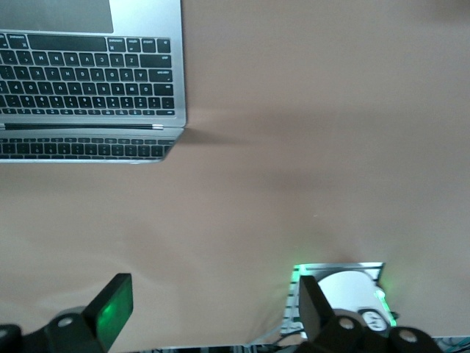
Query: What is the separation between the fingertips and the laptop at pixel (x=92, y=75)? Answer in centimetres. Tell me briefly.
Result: From the fingertips, the distance to the laptop at pixel (x=92, y=75) comes to 34.2 centimetres.
